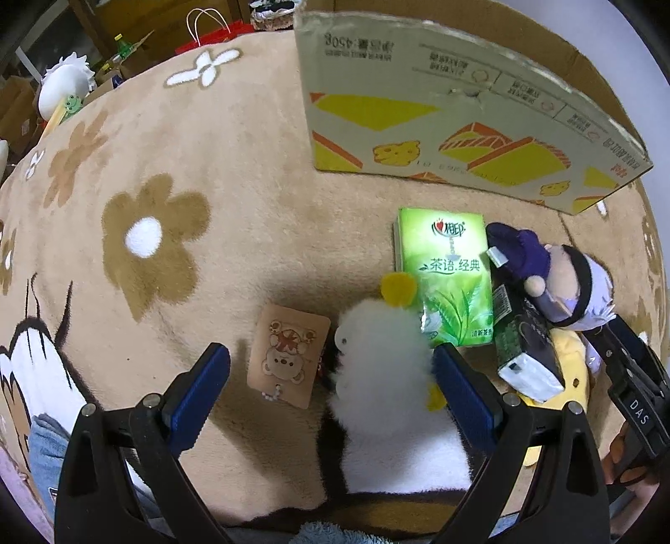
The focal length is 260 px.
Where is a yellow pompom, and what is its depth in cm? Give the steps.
Location: (398, 286)
Endpoints: (399, 272), (399, 306)
Span in pixels = 306 - 272 = 34 px
True span ~ 1.5 cm
Depth = focal length * true span / span in pixels = 260 * 1.5 / 34 = 11.5 cm
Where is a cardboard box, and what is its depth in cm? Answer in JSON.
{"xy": [419, 98], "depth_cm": 9.0}
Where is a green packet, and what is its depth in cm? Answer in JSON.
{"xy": [440, 248], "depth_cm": 12.2}
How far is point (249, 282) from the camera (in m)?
0.146
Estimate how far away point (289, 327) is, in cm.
13.8
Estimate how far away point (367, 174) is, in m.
0.161
